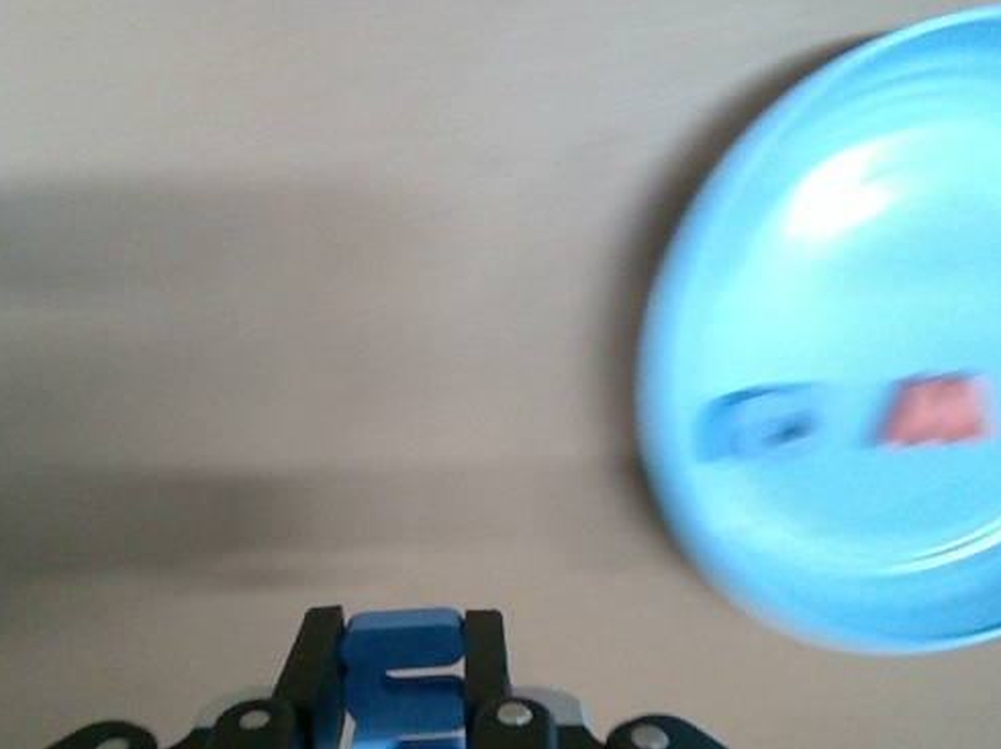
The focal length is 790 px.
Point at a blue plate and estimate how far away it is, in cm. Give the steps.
Location: (871, 366)
Edges: (872, 41), (872, 650)
Size in pixels = 650 − 41 = 609 px
True size ≈ 18.9 cm
Distance = focal length × true size / size in pixels = 790 × 18.9 / 609 = 24.5 cm
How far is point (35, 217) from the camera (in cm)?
22.6
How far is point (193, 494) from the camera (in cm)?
24.9
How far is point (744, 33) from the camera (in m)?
0.23
